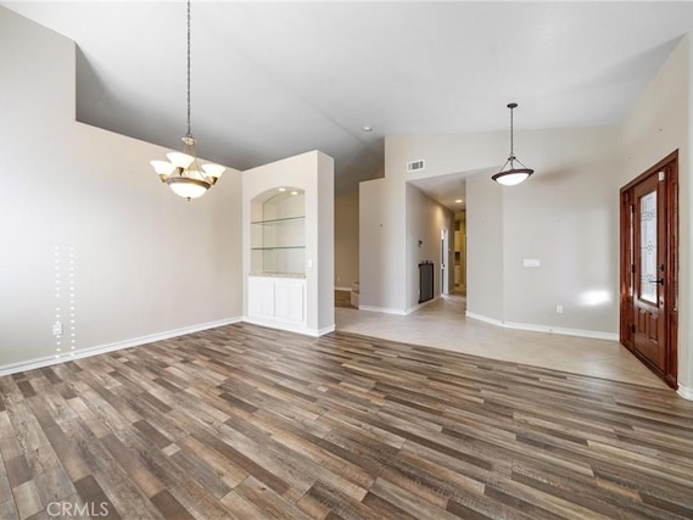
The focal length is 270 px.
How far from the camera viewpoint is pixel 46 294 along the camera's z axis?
2.99m

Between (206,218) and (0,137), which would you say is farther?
(206,218)

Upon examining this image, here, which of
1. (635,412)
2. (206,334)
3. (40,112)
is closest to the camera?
(635,412)

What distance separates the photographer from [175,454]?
1.68 m

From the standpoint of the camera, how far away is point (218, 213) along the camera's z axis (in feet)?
15.7

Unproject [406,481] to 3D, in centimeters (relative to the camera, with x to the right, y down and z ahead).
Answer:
(33, 125, 156)

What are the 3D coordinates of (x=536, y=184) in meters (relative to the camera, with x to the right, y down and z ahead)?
(3.15, -1.26, 4.80)

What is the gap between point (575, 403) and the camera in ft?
8.15

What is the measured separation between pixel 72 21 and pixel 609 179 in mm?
7366

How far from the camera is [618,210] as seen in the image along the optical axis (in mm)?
4312

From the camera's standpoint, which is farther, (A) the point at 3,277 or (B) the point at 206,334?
(B) the point at 206,334

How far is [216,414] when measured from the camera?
2.13 meters

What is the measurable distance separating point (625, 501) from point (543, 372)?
1.76 m

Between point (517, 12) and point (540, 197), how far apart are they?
119 inches

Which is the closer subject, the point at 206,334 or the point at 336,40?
the point at 336,40

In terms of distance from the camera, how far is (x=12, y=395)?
7.67ft

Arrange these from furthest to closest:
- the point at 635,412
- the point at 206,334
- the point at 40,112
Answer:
the point at 206,334
the point at 40,112
the point at 635,412

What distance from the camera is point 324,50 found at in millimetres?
3349

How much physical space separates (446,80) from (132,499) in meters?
4.95

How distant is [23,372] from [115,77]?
396 cm

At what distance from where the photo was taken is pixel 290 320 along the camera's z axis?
459cm

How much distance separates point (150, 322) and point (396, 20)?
4886mm

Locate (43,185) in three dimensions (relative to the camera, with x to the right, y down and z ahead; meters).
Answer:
(-3.52, -0.86, 2.97)
